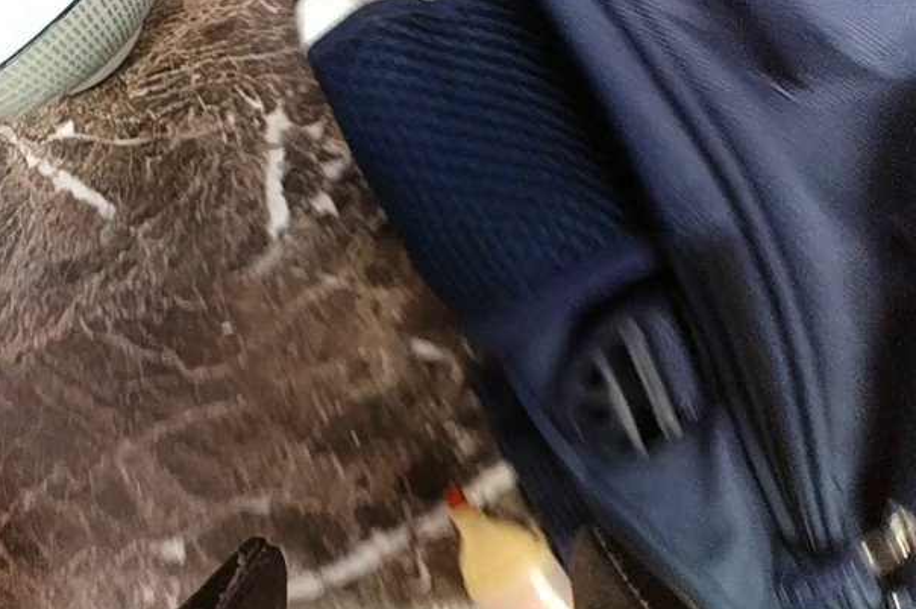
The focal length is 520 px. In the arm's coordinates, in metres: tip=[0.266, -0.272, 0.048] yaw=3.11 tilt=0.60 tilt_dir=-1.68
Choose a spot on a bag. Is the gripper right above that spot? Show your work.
Bag: pixel (631, 134)
Going straight down, the gripper lands at: (421, 515)
Gap right in the image: about 0.035 m
Gap up in the image: about 0.077 m
Image right, in the arm's axes = (cos(yaw), sin(yaw)) = (cos(3.11), sin(3.11)) = (-1.000, 0.032)
Image up, in the arm's axes = (-sin(yaw), cos(yaw)) = (-0.032, -1.000)
Move = gap right * image right + gap up * image up = 0.035 * (-1.000, 0.032) + 0.077 * (-0.032, -1.000) = (-0.037, -0.076) m
Target = tip + move = (0.266, -0.272) + (-0.037, -0.076) = (0.229, -0.348) m
Length of the move = sqrt((-0.037)^2 + (-0.076)^2) = 0.085 m
Lined up (within 0.02 m)? 0.085 >= 0.02, so no
